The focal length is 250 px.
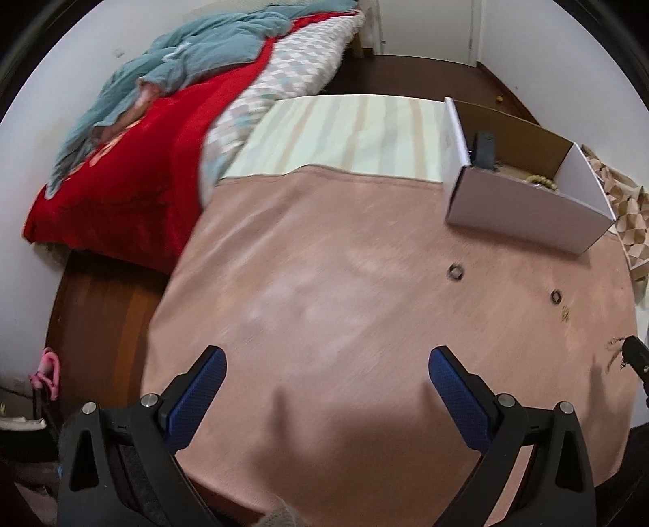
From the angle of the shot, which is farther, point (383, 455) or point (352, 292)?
point (352, 292)

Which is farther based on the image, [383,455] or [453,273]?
[453,273]

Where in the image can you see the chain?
(619,351)

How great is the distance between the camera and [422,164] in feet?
0.78

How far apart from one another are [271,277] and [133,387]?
34.03 inches

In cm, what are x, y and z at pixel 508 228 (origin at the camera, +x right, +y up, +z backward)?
(16.3, 4.2, -17.8)

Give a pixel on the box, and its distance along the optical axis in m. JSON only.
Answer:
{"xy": [523, 211], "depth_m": 0.153}

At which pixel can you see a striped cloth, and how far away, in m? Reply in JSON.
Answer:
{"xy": [345, 134], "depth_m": 0.275}

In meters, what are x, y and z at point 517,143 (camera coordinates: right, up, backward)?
(0.219, 0.151, -0.192)

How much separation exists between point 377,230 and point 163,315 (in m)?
0.22

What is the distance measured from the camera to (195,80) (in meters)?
0.41

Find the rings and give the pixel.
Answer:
[455, 272]

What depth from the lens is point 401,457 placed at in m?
0.13

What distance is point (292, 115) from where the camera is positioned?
1.032 feet

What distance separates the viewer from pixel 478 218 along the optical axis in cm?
18.1

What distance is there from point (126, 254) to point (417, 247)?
65.5 cm

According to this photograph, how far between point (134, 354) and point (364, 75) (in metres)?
1.99

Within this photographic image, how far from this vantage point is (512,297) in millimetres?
165

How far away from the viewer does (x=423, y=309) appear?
0.575 feet

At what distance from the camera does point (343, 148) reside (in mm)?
258

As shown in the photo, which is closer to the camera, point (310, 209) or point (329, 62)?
point (310, 209)
